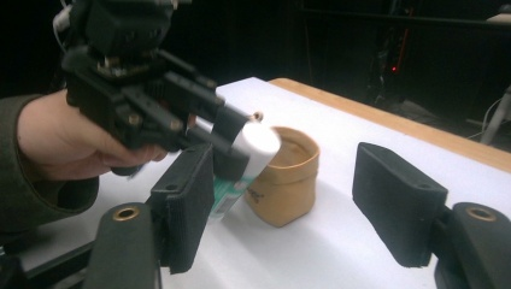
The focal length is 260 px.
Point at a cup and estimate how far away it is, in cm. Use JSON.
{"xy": [287, 175], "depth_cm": 23.1}
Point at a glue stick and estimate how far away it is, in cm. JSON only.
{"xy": [259, 143], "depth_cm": 16.1}
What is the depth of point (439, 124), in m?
1.713
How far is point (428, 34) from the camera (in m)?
1.664
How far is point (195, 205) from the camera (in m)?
0.074
